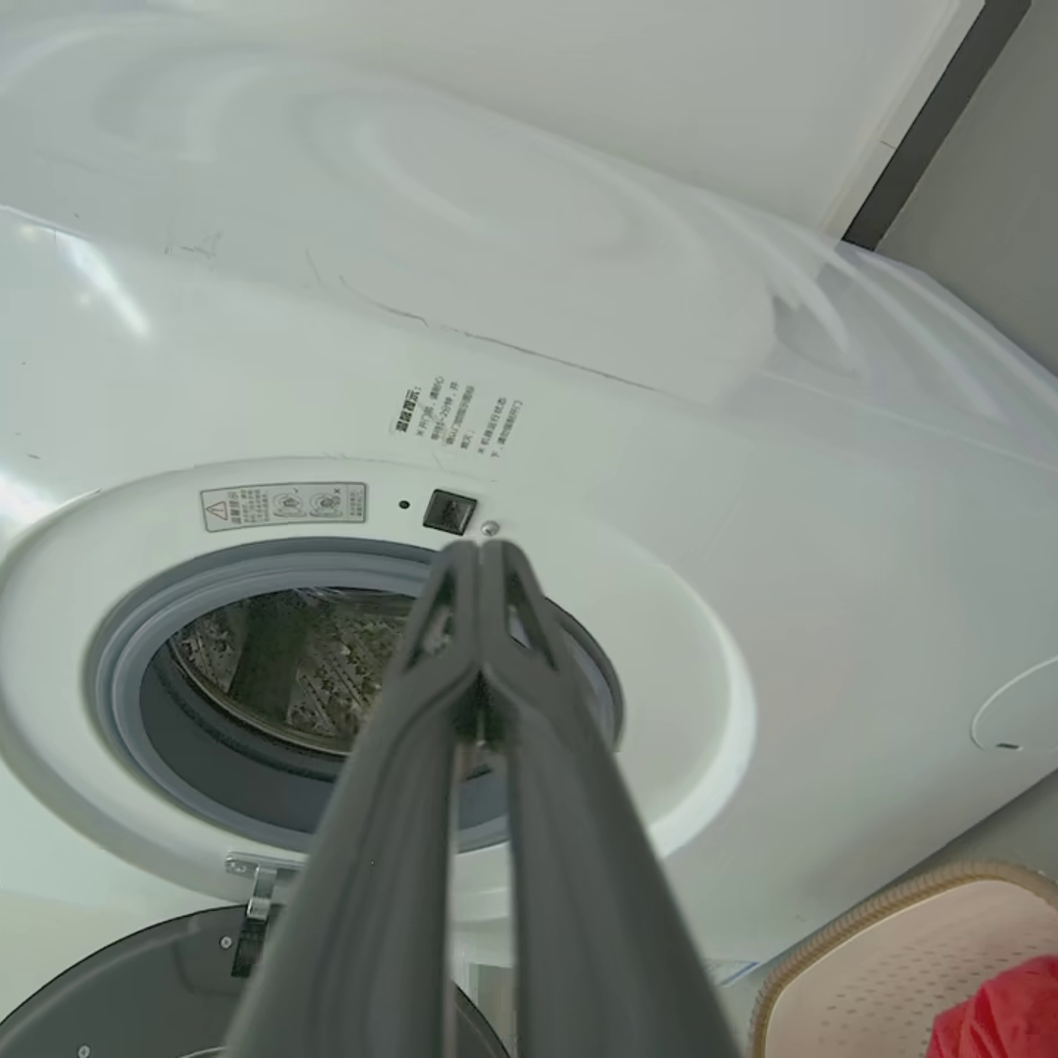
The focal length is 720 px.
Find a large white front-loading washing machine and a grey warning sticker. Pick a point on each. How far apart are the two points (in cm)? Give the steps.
Large white front-loading washing machine: at (159, 321), depth ≈ 27.4 cm
Grey warning sticker: at (309, 501), depth ≈ 35.4 cm
Difference across the image ≈ 7.8 cm
Depth difference = 35.4 - 27.4 = 8.0 cm
Straight-line distance = √(difference across the image² + depth difference²) = √(7.8² + 8.0²) = 11.2 cm
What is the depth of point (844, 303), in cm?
53.8
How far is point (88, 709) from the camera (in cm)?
46.5
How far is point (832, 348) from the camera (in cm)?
42.6
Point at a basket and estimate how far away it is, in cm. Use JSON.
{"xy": [904, 957], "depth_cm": 47.7}
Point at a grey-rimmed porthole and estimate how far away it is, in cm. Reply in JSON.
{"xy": [212, 703], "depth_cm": 59.0}
